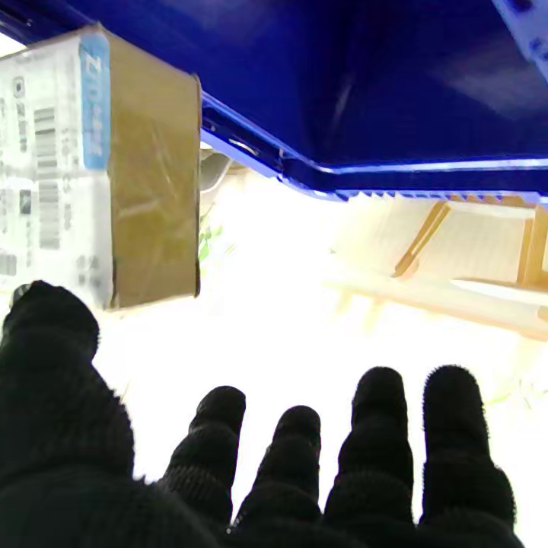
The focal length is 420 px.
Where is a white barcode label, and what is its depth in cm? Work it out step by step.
Location: (45, 115)
Edges: (43, 108), (50, 249)
Apparent span = √((50 - 43)² + (249 - 108)²) = 141 px
True span ≈ 4.3 cm
Depth = focal length · true span / apparent span = 420 · 4.3 / 141 = 12.8 cm
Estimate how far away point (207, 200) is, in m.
0.866
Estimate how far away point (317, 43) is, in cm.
27.4
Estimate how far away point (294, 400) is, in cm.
65.9
